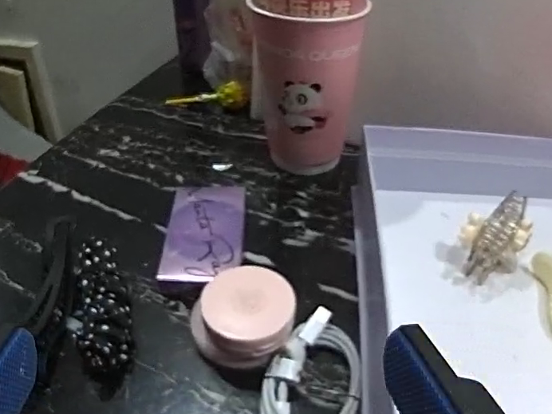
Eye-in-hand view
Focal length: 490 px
- If a printed copy of the photo were rotated by 180 degrees once, where would the polka-dot scrunchie be, right or left?
- right
- If the camera panned right, would the polka-dot scrunchie's distance from the centre of the view grow?
- yes
- I want a half-size crop that excludes the part of the open lilac box at (527, 404). Which half do I discard, left or right?
- right
